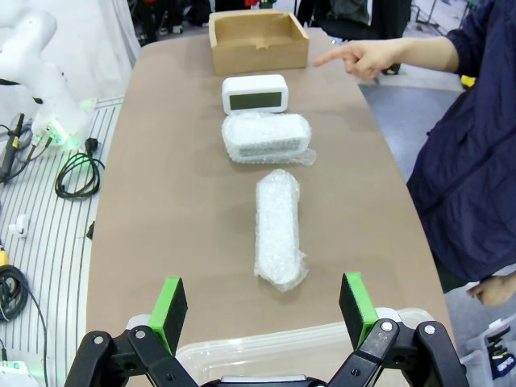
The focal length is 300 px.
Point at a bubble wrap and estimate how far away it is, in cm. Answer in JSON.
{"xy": [278, 264], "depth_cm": 36.9}
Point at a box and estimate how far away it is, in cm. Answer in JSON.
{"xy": [314, 351], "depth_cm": 38.2}
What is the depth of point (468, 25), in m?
0.412
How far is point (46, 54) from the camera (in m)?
1.419
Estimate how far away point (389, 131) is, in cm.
186.6
